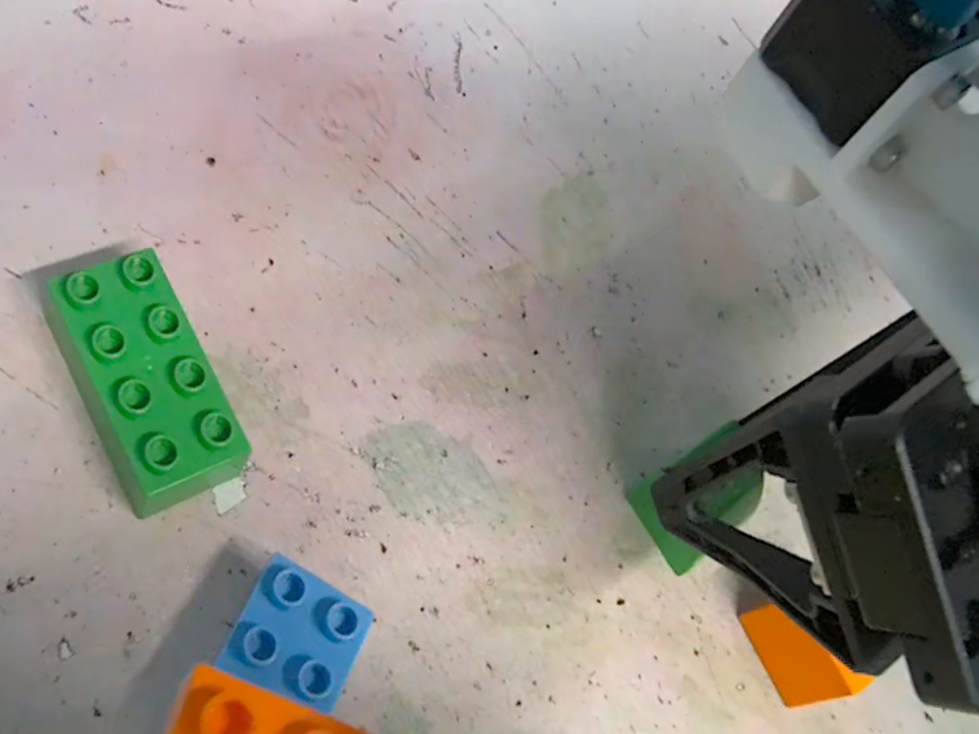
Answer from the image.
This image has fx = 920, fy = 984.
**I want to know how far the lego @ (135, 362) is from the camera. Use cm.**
24.8 cm

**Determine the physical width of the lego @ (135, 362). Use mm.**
33 mm

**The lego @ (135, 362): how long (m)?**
0.064 m

